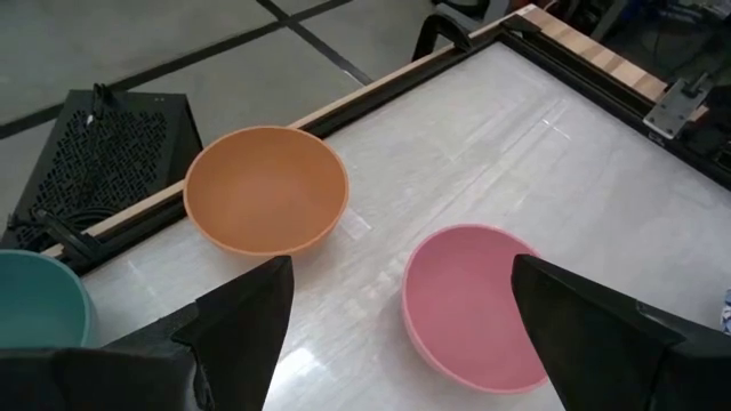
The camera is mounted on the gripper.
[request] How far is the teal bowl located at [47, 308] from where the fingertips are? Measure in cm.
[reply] 34.7 centimetres
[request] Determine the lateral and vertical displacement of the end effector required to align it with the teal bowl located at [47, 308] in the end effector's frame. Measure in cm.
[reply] 28.0 centimetres left, then 12.9 centimetres down
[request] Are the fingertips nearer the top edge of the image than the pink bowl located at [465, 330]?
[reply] yes
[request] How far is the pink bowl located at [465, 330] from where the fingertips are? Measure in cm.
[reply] 27.8 centimetres
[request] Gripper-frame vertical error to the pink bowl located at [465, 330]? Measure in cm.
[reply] 17.8 centimetres down
